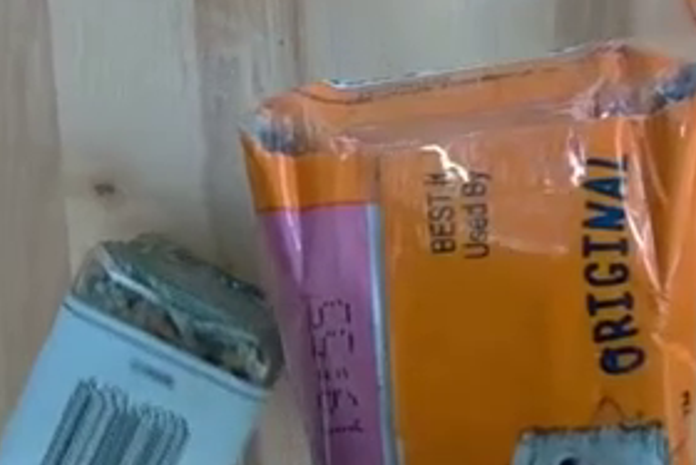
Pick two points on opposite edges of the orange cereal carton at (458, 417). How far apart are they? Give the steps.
Actual size ≈ 3.4 cm
Endpoints: (305, 420), (693, 414)
Apparent size = √((693 - 305)² + (420 - 414)²) = 388 px
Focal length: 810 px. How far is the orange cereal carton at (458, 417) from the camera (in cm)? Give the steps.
Distance from the camera = focal length · actual size / apparent size = 810 · 3.4 / 388 = 7.1 cm
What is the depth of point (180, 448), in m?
0.156
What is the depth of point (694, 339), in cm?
6.9
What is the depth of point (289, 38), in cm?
18.3
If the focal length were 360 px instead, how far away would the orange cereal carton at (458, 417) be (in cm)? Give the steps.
Distance from the camera = focal length · actual size / apparent size = 360 · 3.4 / 388 = 3.2 cm
